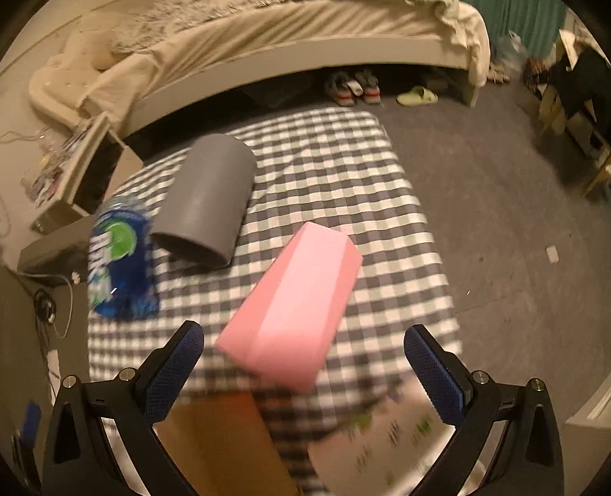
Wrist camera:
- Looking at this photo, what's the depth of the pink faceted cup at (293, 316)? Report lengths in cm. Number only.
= 12.1
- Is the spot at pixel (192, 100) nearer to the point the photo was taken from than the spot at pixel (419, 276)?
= Nope
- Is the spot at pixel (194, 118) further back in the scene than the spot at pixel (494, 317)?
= Yep
